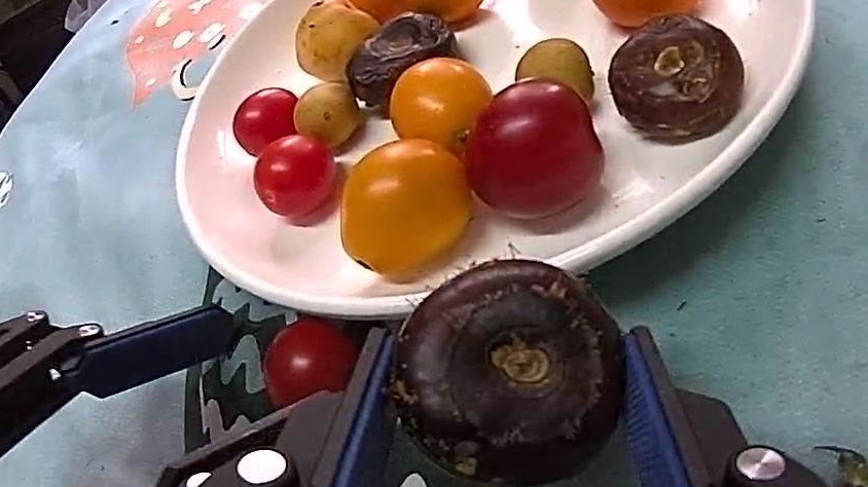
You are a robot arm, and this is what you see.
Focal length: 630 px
Q: Can you estimate how wide the firm dark fruit at (508, 389) actually is (centimeters)? Roughly is fine. Format: JSON
A: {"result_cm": 4}
Q: What distance separates the firm dark fruit at (508, 389) from the camera (centimeters)? Roughly is fine. Format: JSON
A: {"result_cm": 10}
